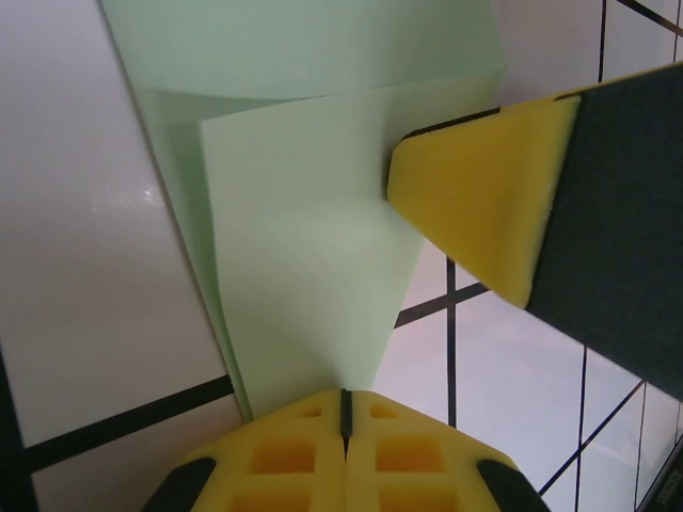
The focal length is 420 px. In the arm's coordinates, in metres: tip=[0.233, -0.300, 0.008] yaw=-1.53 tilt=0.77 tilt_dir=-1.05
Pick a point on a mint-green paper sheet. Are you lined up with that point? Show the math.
Mint-green paper sheet: pixel (302, 255)
Spot straight below the gripper: (336, 407)
Gap right in the image: about -0.010 m
Gap up in the image: about 0.035 m
Image right, in the arm's axes = (cos(yaw), sin(yaw)) = (cos(-1.53), sin(-1.53)) = (0.041, -0.999)
Image up, in the arm's axes = (-sin(yaw), cos(yaw)) = (0.999, 0.041)
Move = gap right * image right + gap up * image up = -0.010 * (0.041, -0.999) + 0.035 * (0.999, 0.041) = (0.035, 0.011) m
New position = tip + move = (0.233, -0.300) + (0.035, 0.011) = (0.268, -0.289) m
Length of the move = sqrt(0.035^2 + 0.011^2) = 0.037 m
Lined up (within 0.02 m)? 0.037 >= 0.02, so no
